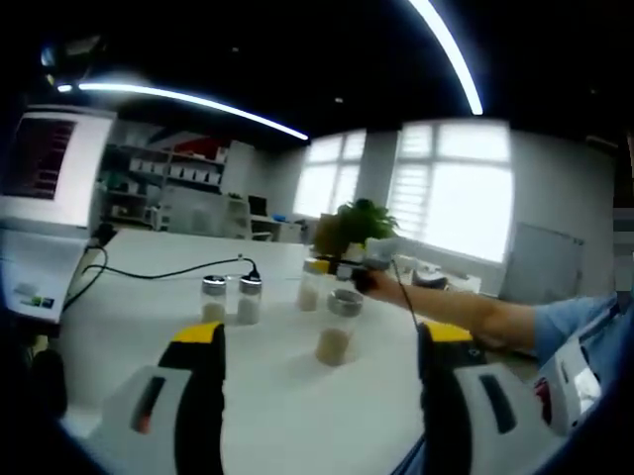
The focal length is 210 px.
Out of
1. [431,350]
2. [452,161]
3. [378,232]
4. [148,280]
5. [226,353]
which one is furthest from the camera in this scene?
[452,161]

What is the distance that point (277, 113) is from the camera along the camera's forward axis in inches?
139.67

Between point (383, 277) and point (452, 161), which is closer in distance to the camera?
point (383, 277)

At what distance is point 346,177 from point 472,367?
363.4cm

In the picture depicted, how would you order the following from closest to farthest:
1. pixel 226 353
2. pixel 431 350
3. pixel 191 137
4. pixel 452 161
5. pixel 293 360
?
pixel 431 350
pixel 226 353
pixel 293 360
pixel 452 161
pixel 191 137

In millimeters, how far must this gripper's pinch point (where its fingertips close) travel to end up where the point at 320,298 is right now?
485

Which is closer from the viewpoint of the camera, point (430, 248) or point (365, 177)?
point (430, 248)

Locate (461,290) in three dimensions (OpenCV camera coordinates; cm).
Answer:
(78.0, 31.2, 94.3)

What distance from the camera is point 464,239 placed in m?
2.00

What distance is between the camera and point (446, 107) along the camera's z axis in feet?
6.88

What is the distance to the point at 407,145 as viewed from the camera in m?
2.62

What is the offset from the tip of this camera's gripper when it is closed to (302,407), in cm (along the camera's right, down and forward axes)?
(-2.2, 16.8, 6.9)

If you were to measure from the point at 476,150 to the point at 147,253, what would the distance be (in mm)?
3064

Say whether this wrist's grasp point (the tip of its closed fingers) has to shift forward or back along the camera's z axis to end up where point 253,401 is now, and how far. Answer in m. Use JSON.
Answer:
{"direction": "forward", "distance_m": 0.060}

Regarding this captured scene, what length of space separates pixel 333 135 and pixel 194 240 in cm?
363.9

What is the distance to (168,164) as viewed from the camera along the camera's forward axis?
3.55 metres

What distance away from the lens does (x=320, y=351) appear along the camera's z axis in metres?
0.31

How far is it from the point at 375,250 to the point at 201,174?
16.135 feet

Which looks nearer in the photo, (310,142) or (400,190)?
(400,190)

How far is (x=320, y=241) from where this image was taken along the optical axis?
126.3 centimetres

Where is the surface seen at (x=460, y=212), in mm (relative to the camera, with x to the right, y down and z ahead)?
(1635, -270, 2052)

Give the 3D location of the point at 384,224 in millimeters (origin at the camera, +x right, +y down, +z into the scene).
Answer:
(337, -59, 1078)

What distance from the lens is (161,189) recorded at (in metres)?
3.55

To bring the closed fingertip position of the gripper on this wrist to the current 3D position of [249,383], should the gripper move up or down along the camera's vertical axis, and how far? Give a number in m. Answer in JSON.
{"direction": "down", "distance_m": 0.151}

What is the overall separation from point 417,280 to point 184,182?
16.176 feet

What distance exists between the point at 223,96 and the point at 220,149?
1.63 meters

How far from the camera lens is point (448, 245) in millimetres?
2142
